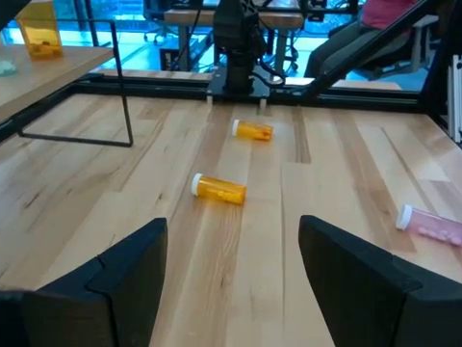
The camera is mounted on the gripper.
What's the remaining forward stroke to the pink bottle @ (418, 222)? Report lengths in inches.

Roughly 7.5 inches.

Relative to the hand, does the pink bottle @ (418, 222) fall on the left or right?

Right.

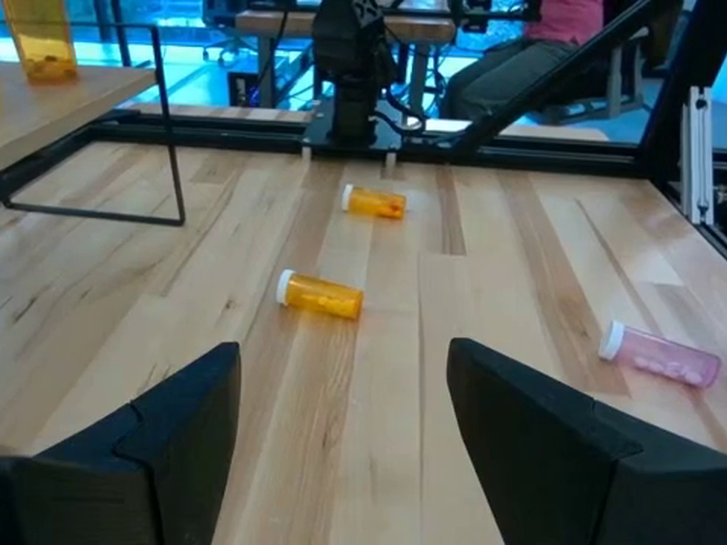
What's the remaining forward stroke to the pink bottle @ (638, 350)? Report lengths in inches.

Roughly 7.5 inches.

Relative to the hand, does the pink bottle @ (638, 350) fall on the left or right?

Right.

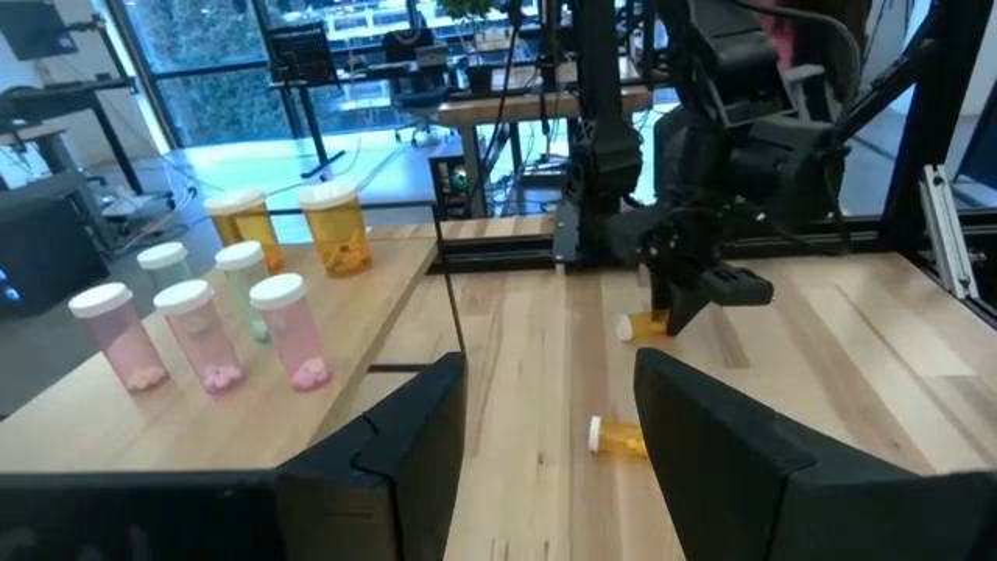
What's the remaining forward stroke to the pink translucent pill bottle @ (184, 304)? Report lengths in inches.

Roughly 5.5 inches.

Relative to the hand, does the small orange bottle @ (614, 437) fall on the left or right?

Right.

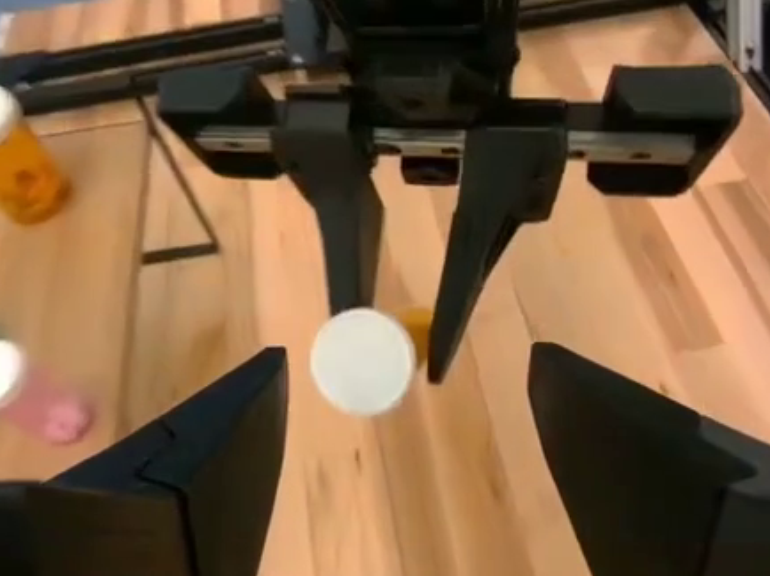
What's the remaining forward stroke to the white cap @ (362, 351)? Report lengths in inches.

Roughly 1.2 inches.

